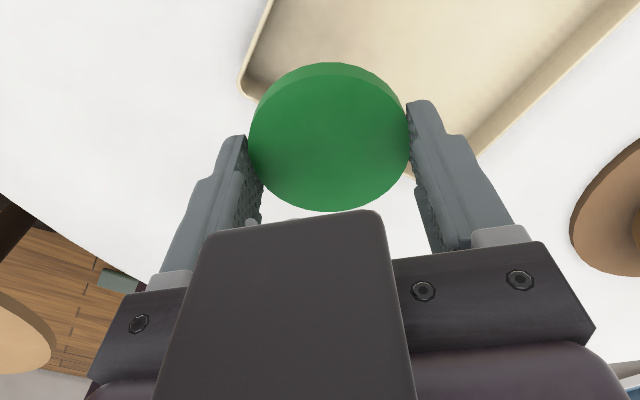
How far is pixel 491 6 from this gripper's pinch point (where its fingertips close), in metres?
0.139

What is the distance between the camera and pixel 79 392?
8.333 feet

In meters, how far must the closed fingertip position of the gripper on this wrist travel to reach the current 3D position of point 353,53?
0.097

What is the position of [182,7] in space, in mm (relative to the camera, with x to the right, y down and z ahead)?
(-83, -116, 209)

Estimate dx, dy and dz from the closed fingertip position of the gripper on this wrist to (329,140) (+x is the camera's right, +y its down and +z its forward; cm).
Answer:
(0.0, 0.0, -1.1)

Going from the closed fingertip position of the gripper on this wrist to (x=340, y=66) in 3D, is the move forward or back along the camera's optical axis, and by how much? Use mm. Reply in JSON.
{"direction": "back", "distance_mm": 24}

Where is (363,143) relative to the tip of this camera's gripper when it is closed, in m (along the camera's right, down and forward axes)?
(0.014, 0.001, -0.010)

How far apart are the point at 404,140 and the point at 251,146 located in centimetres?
6.5

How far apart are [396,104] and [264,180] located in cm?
6.7

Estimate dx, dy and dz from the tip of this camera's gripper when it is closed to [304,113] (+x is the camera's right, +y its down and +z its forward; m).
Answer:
(-0.010, -0.009, -0.020)

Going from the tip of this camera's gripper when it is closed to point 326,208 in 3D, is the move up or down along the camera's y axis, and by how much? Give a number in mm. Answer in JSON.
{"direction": "down", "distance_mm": 29}

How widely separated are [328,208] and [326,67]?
68 mm

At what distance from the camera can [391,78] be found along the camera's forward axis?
0.765 feet

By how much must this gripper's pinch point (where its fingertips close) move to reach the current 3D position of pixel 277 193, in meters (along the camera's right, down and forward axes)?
(-0.024, 0.022, 0.009)

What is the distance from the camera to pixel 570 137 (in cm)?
26.7

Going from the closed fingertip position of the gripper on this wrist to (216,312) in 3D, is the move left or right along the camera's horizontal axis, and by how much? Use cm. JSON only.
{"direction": "left", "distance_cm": 1.8}

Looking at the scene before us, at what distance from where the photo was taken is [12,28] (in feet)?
0.718

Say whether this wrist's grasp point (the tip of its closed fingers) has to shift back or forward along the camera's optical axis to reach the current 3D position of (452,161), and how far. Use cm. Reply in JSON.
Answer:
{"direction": "back", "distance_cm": 4.9}

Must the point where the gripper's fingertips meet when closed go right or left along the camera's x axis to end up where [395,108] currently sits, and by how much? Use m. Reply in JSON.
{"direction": "right", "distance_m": 0.025}

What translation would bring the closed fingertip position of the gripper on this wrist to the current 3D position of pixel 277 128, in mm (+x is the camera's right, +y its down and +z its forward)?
(-21, -4, -15)
